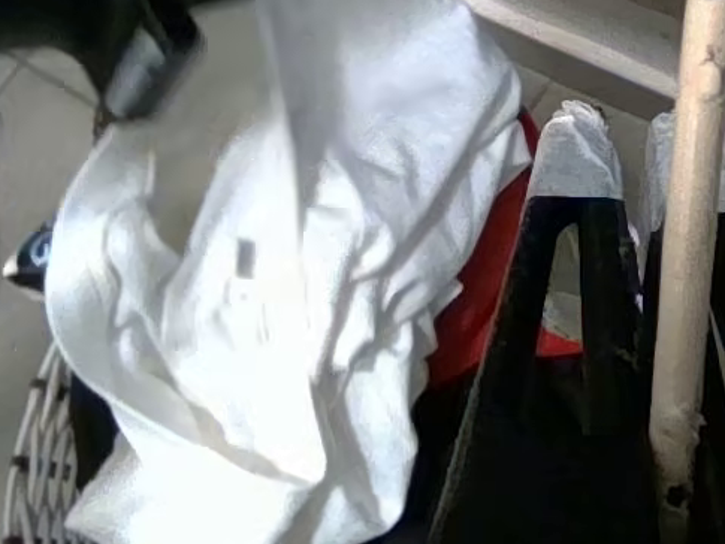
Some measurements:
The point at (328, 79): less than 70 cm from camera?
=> Yes.
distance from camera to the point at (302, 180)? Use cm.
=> It's roughly 40.1 cm from the lens.
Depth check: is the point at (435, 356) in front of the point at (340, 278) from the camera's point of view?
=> No.
